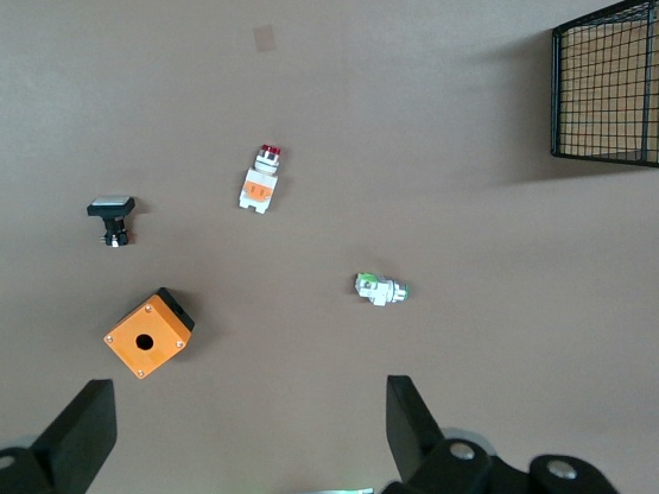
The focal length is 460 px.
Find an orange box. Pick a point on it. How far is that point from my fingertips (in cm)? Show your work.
Where the fingertips would meet: at (253, 388), depth: about 16.4 cm
Orange box: at (156, 330), depth: about 56.1 cm
Forward = object depth - fingertip depth = 56.1 - 16.4 = 39.7 cm
Right of the fingertips: about -14.4 cm
Down from the fingertips: about 8.0 cm
Straight-line distance = sqrt(forward^2 + right^2 + down^2) = sqrt(39.7^2 + (-14.4)^2 + 8.0^2) = 43.0 cm
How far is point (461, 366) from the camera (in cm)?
63.4
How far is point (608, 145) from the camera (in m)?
0.518
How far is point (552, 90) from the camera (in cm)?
56.4
